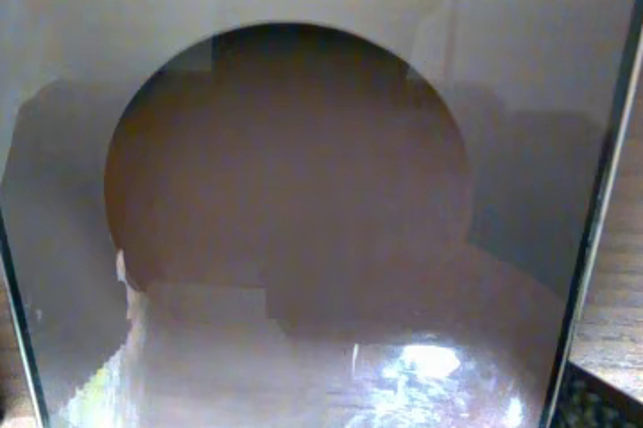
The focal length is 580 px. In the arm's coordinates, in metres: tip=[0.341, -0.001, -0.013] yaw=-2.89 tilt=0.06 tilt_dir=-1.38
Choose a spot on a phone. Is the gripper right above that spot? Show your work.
Phone: pixel (294, 56)
Going straight down, the gripper lands at: (266, 389)
Offset right in the picture ≈ 0.003 m
Offset up in the picture ≈ 0.055 m
Picture right, in the arm's axes = (cos(yaw), sin(yaw)) = (cos(-2.89), sin(-2.89)) = (-0.969, -0.249)
Picture up, in the arm's axes = (-sin(yaw), cos(yaw)) = (0.249, -0.969)
Move = offset right · picture right + offset up · picture up = 0.003 · (-0.969, -0.249) + 0.055 · (0.249, -0.969) = (0.011, -0.054) m
Goal = tip + move = (0.341, -0.001) + (0.011, -0.054) = (0.352, -0.055) m
Length of the move = √(0.011² + (-0.054)²) = 0.055 m
Lined up (within 0.02 m)? 0.055 ≥ 0.02, so no
